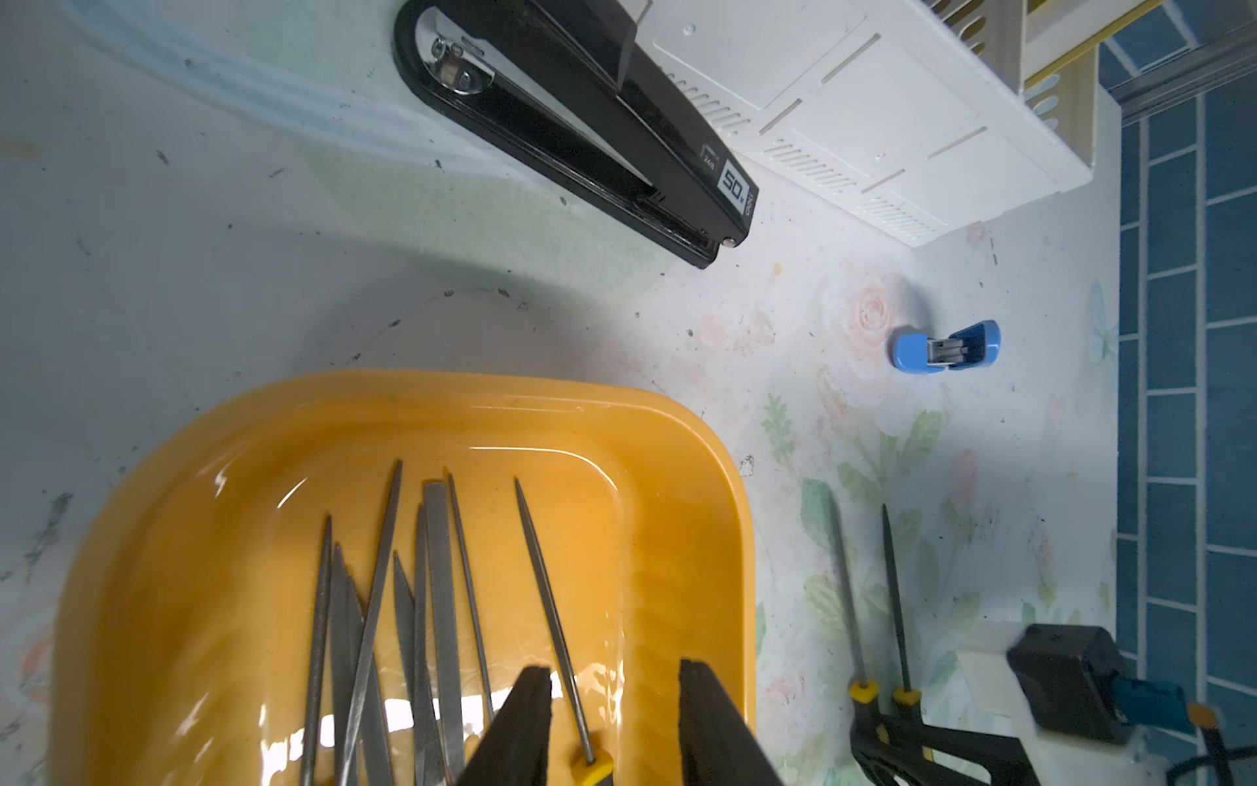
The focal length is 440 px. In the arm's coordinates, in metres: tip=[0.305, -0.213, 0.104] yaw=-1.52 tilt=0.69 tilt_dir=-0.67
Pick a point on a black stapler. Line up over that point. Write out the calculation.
Black stapler: at (534, 72)
Where the gripper would land: (505, 562)
Error right in the picture ≈ -0.002 m
Error up in the picture ≈ 0.158 m
Picture right, in the arm's axes = (cos(yaw), sin(yaw)) = (cos(-1.52), sin(-1.52)) = (0.051, -0.999)
Picture up, in the arm's axes = (-sin(yaw), cos(yaw)) = (0.999, 0.051)
Move = error right × picture right + error up × picture up = -0.002 × (0.051, -0.999) + 0.158 × (0.999, 0.051) = (0.158, 0.010) m
New position = tip + move = (0.305, -0.213) + (0.158, 0.010) = (0.463, -0.203) m
Distance to move = √(0.158² + 0.010²) = 0.158 m
Lined up already (within 0.02 m)? 0.158 ≥ 0.02, so no
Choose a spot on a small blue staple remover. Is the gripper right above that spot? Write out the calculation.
Small blue staple remover: at (971, 348)
Where the gripper would land: (505, 562)
Error right in the picture ≈ 0.291 m
Error up in the picture ≈ 0.099 m
Picture right, in the arm's axes = (cos(yaw), sin(yaw)) = (cos(-1.52), sin(-1.52)) = (0.051, -0.999)
Picture up, in the arm's axes = (-sin(yaw), cos(yaw)) = (0.999, 0.051)
Move = error right × picture right + error up × picture up = 0.291 × (0.051, -0.999) + 0.099 × (0.999, 0.051) = (0.114, -0.286) m
New position = tip + move = (0.305, -0.213) + (0.114, -0.286) = (0.419, -0.499) m
Distance to move = √(0.114² + (-0.286)²) = 0.308 m
Lined up (within 0.02 m)? 0.308 ≥ 0.02, so no
